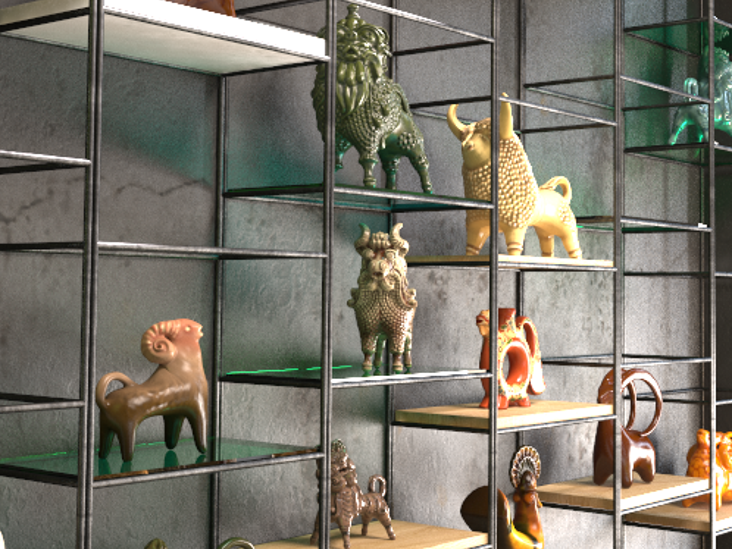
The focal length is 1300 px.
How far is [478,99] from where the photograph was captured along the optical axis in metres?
2.63

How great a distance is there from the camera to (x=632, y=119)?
11.8ft

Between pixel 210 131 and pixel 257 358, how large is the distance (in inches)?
17.2

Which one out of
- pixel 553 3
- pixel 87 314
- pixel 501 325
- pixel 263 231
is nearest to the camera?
pixel 87 314

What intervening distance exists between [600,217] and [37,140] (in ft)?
4.68

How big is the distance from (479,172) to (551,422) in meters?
0.55

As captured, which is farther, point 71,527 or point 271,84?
point 271,84

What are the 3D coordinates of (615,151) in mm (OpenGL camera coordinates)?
(575, 283, -2975)

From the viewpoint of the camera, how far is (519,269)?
3.13 m

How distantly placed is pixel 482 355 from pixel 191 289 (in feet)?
2.46

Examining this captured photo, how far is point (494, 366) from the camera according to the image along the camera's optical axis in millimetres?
2594

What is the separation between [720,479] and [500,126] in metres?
1.39

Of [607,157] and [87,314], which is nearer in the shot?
[87,314]

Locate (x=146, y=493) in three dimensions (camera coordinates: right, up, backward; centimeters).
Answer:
(-38, -38, -226)

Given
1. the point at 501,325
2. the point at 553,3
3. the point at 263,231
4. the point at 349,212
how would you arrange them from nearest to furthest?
the point at 263,231 → the point at 349,212 → the point at 501,325 → the point at 553,3

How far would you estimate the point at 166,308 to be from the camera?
229cm

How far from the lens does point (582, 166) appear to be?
3.38 m

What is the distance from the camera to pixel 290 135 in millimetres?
2534

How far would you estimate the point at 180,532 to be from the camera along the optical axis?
2.32 metres

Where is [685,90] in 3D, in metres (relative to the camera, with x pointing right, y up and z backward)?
(0.88, 0.51, -3.53)

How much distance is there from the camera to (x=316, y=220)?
8.51ft

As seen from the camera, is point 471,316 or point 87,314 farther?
point 471,316

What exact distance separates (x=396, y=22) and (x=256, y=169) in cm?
54
